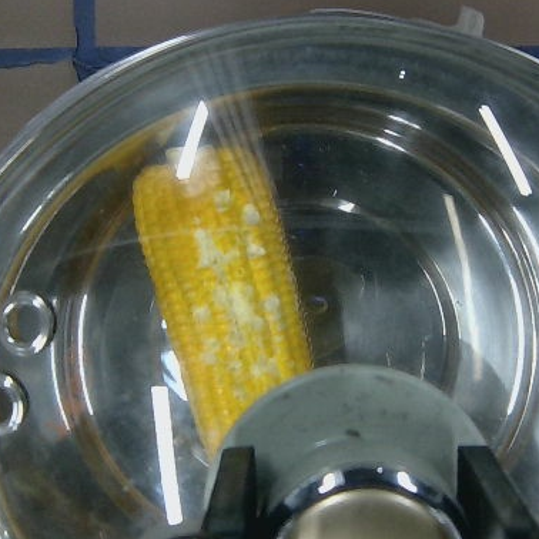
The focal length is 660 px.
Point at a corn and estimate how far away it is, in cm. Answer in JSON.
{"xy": [221, 294], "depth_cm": 23.4}
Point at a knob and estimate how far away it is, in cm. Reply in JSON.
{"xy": [354, 529], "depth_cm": 12.6}
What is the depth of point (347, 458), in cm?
13.5
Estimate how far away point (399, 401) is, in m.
0.153
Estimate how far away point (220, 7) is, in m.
0.307
